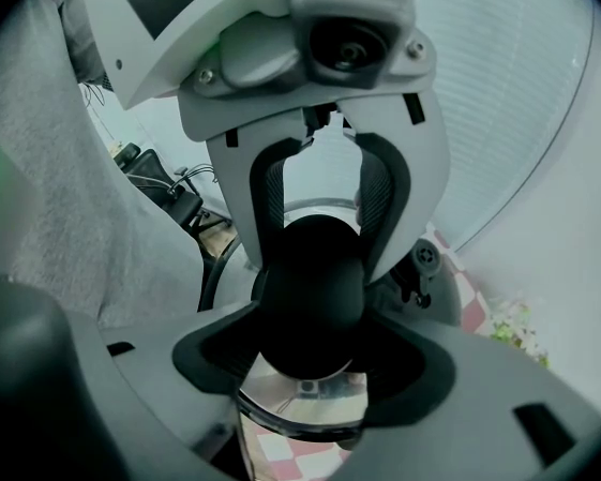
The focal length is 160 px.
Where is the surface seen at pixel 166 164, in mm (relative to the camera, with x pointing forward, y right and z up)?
(1194, -1273, 684)

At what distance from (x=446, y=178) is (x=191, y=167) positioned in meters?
1.41

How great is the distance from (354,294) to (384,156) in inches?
2.93

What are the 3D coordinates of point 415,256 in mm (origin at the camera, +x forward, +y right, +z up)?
(95, 76, -12)

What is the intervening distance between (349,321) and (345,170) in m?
0.50

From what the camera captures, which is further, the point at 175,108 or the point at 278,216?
the point at 175,108

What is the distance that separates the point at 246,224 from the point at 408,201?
0.10 metres

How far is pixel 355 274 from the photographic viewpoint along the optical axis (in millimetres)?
89

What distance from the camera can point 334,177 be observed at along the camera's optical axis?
528mm

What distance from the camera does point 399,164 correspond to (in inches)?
2.71

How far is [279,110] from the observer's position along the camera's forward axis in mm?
59

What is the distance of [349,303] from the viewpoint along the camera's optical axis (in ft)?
0.26

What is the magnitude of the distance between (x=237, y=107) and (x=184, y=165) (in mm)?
1423

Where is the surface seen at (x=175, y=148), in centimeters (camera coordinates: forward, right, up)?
(89.9, -91.1, 63.7)

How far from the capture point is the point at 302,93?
0.05 metres

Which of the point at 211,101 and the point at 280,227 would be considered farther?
the point at 280,227

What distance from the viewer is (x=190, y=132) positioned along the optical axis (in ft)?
0.22

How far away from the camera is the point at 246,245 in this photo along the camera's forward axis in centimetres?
11.3

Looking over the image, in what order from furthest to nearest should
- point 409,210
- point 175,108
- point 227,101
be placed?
point 175,108 → point 409,210 → point 227,101

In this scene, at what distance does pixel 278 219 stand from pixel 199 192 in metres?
1.64

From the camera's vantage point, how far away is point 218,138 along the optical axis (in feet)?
0.24

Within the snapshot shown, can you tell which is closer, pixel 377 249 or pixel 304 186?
pixel 377 249

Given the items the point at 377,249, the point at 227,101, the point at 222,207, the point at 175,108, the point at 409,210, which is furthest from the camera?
the point at 222,207
